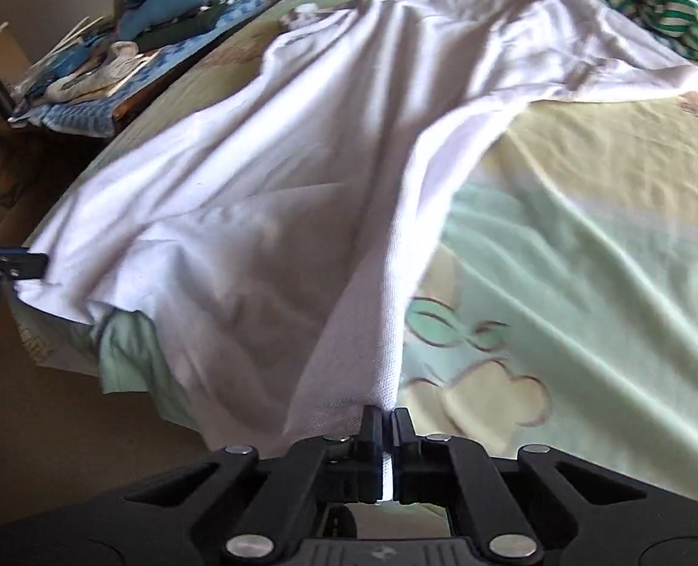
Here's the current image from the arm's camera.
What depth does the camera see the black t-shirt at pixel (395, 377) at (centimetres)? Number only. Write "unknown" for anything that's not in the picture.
unknown
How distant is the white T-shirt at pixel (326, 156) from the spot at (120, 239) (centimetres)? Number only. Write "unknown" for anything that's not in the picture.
17.7
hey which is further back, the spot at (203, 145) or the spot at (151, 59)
spot at (151, 59)
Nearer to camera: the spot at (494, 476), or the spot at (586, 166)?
spot at (494, 476)
